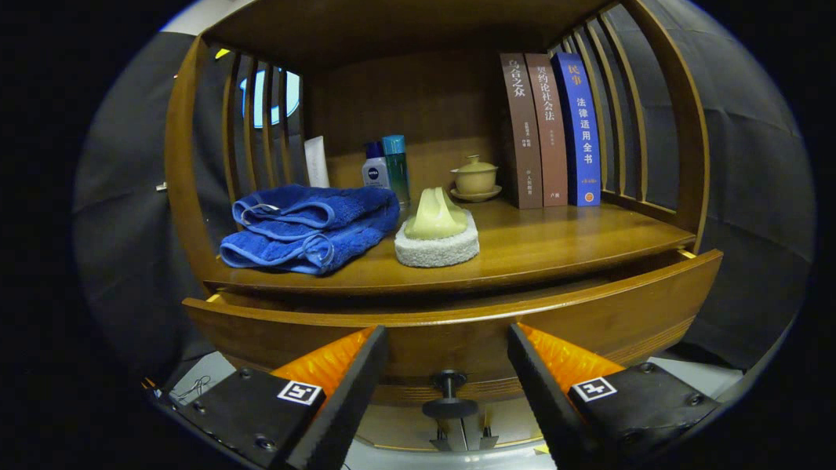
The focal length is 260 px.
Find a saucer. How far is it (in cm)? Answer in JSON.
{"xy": [481, 197], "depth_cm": 40.4}
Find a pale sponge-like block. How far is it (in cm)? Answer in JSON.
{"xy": [439, 252], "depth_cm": 19.5}
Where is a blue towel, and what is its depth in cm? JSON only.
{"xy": [314, 227], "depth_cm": 22.1}
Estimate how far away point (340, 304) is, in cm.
18.4
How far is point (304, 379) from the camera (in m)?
0.074
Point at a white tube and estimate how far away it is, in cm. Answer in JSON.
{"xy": [314, 144], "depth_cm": 38.9}
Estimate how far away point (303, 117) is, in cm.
41.4
